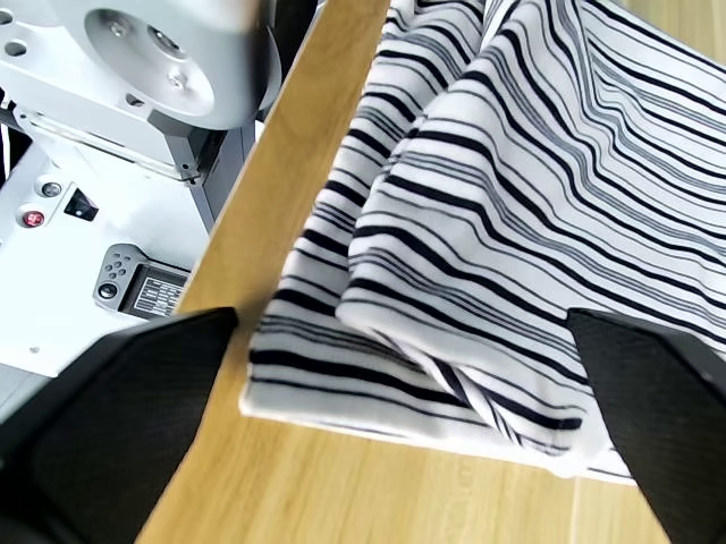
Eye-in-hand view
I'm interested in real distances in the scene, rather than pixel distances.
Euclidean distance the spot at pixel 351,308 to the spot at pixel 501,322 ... 5.5 cm
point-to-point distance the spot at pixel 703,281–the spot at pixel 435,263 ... 15.4 cm
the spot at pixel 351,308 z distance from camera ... 10.3 cm
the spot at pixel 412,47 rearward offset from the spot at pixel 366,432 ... 2.3 cm
